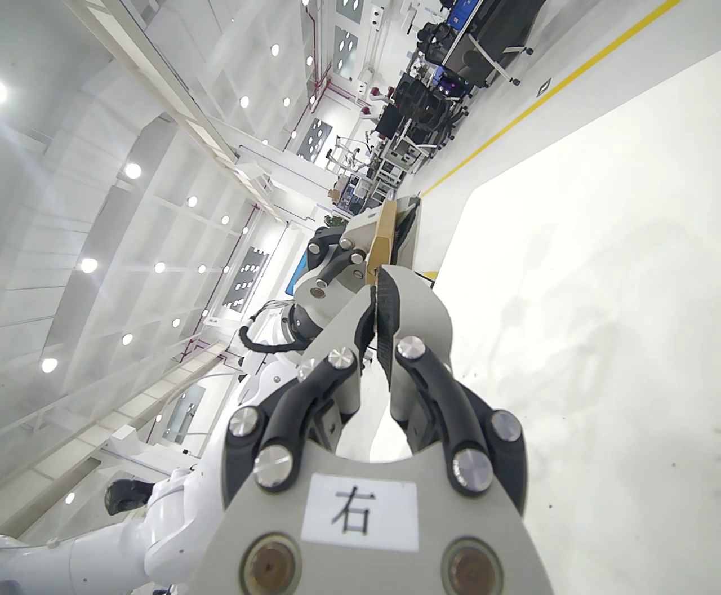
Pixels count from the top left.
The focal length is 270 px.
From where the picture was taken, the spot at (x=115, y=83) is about 228 centimetres away.
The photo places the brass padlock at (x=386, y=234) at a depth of 14 centimetres.
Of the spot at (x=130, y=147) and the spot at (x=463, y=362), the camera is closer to the spot at (x=463, y=362).
